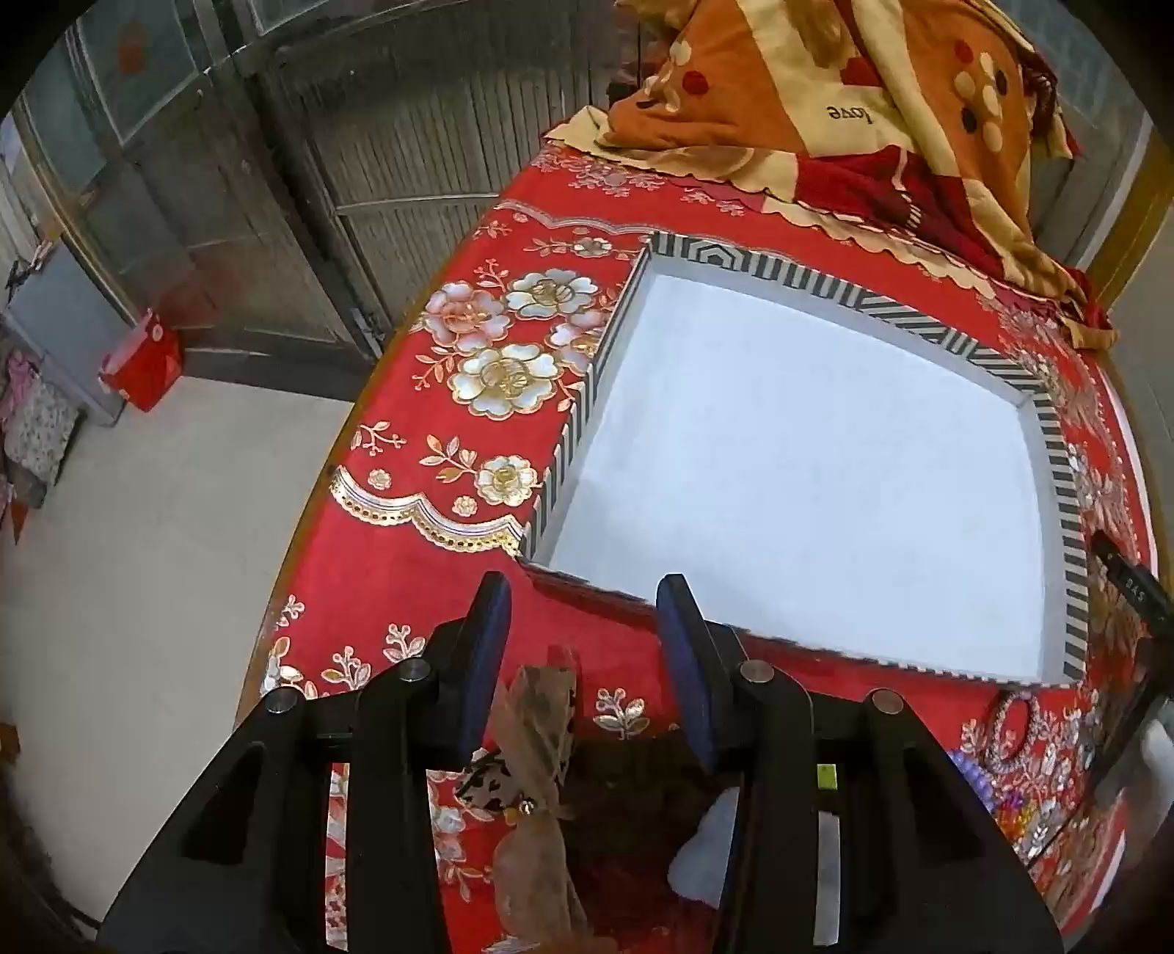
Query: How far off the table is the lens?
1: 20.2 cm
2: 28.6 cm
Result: 1
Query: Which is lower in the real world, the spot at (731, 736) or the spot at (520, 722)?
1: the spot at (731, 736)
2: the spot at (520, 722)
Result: 2
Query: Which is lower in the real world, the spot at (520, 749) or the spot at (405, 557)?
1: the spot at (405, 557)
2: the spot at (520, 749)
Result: 1
